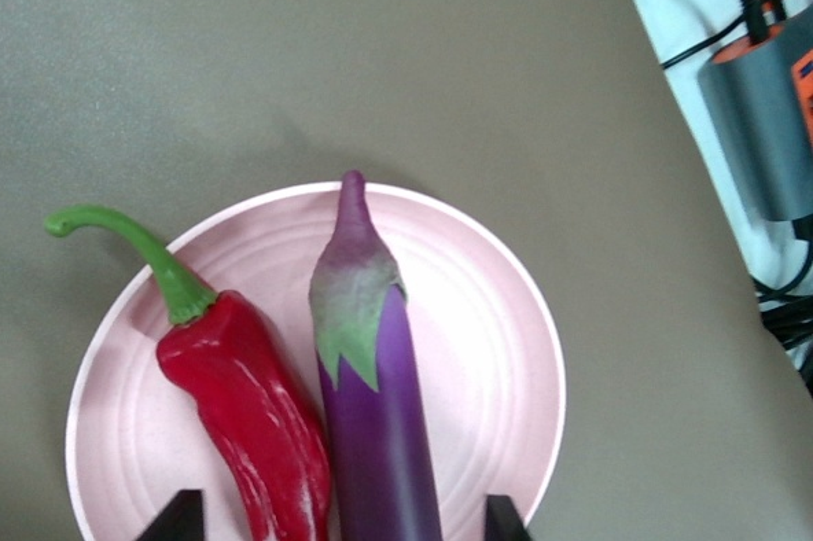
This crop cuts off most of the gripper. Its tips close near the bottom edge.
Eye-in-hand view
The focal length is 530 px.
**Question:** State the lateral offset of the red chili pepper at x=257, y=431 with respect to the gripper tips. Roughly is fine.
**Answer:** 0.03 metres to the left

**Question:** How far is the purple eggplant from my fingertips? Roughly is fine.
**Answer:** 0.03 metres

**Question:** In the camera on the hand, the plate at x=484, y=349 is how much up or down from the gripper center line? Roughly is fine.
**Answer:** 0.05 metres up

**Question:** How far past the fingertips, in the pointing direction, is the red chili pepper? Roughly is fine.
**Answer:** 0.02 metres

